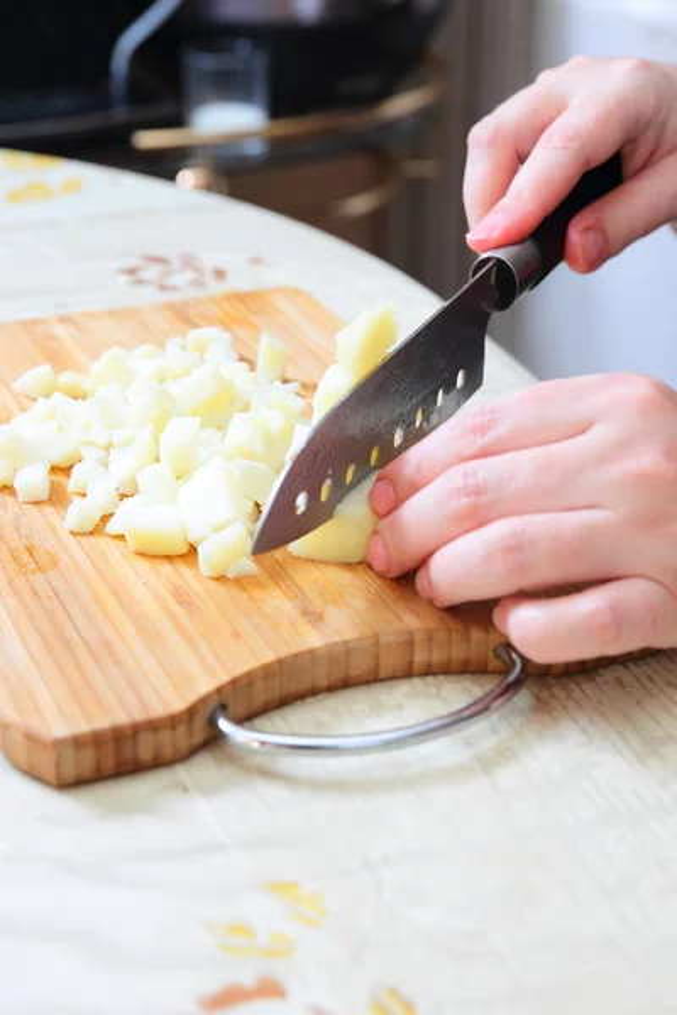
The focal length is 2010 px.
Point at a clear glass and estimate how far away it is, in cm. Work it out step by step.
Position in the image: (227, 90)
Endpoints: (214, 43), (247, 154)
Apparent span = sqrt((247 - 214)^2 + (154 - 43)^2) = 116 px
Actual span: about 9.1 cm
Depth = focal length * actual span / apparent span = 2010 * 9.1 / 116 = 157.7 cm
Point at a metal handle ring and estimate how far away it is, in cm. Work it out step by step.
Position in the image: (379, 736)
Endpoints: (227, 743), (522, 685)
Apparent span = sqrt((522 - 227)^2 + (743 - 685)^2) = 301 px
Actual span: about 10.8 cm
Depth = focal length * actual span / apparent span = 2010 * 10.8 / 301 = 72.1 cm
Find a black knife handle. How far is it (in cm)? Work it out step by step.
Position in the image: (547, 237)
Endpoints: (496, 308), (620, 156)
Apparent span = sqrt((620 - 496)^2 + (308 - 156)^2) = 196 px
Actual span: about 8.6 cm
Depth = focal length * actual span / apparent span = 2010 * 8.6 / 196 = 88.2 cm
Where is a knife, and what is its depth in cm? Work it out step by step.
Position in the image: (418, 376)
Endpoints: (253, 552), (618, 156)
Apparent span = sqrt((618 - 253)^2 + (552 - 156)^2) = 539 px
Actual span: about 21.8 cm
Depth = focal length * actual span / apparent span = 2010 * 21.8 / 539 = 81.3 cm
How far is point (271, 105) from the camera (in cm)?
157.6
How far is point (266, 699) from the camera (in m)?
0.75
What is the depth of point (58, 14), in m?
1.58
